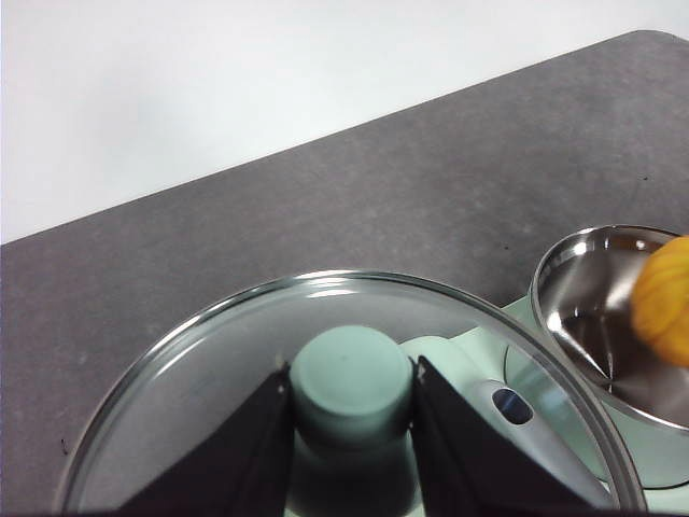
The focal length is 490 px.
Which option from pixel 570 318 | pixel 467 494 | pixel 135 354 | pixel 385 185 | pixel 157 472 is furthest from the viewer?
pixel 385 185

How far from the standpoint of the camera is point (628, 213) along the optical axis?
1.854 feet

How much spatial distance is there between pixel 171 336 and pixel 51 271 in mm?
440

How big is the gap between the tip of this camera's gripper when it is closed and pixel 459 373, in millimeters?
166

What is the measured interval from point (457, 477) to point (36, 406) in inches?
18.09

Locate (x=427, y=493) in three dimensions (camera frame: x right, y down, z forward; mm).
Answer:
(15, 45, 95)

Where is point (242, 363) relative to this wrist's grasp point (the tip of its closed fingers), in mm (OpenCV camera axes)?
(-39, 6, 44)

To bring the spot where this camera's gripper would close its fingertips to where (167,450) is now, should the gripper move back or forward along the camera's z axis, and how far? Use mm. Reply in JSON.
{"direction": "forward", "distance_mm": 26}

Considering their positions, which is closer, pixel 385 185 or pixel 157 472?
pixel 157 472

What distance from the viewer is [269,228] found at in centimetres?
56.2

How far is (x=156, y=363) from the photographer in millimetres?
160

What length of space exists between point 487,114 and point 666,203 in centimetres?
25.9

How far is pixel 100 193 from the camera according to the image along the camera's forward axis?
57.0 cm

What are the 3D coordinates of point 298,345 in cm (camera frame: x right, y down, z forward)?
(-1.9, 3.1, 17.3)

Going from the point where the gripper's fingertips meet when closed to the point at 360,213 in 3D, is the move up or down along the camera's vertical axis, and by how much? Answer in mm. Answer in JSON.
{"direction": "up", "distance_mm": 83}

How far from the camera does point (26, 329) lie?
47.4 centimetres

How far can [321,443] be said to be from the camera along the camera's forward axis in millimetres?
104

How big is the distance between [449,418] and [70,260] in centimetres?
55.0

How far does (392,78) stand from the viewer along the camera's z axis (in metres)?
0.673

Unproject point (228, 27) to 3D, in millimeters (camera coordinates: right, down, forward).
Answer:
(-131, -245, 520)

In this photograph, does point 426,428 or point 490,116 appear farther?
point 490,116

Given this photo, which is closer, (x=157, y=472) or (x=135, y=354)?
(x=157, y=472)

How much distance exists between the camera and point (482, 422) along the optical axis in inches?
3.44

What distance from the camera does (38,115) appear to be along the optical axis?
482 mm

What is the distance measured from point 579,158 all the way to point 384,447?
2.044ft

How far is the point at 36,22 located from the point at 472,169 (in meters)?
0.482

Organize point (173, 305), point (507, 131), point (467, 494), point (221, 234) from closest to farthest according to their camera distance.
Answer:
1. point (467, 494)
2. point (173, 305)
3. point (221, 234)
4. point (507, 131)
